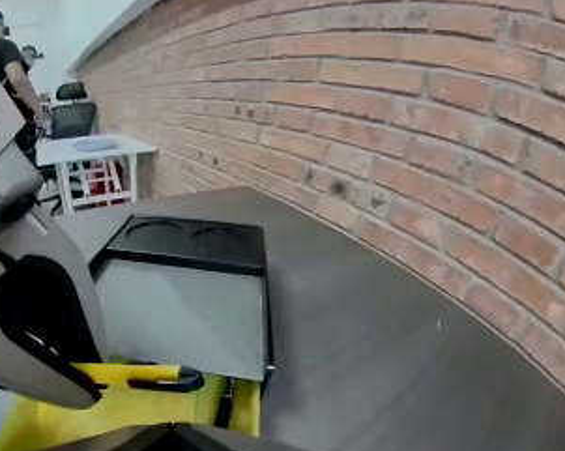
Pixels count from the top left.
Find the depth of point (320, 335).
Point (320, 335) sits about 35.5 cm away.

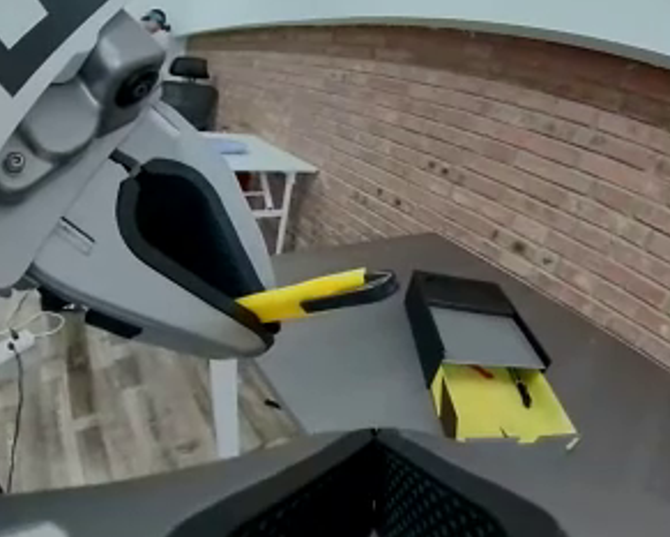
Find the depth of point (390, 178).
Point (390, 178) sits about 133.5 cm away.

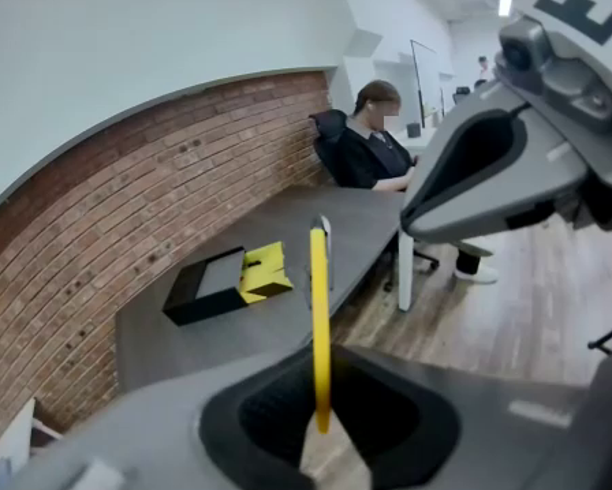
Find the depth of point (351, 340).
Point (351, 340) sits about 111.7 cm away.

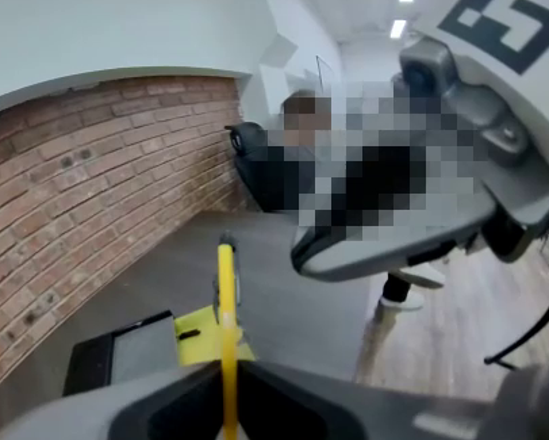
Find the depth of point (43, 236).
Point (43, 236) sits about 36.9 cm away.

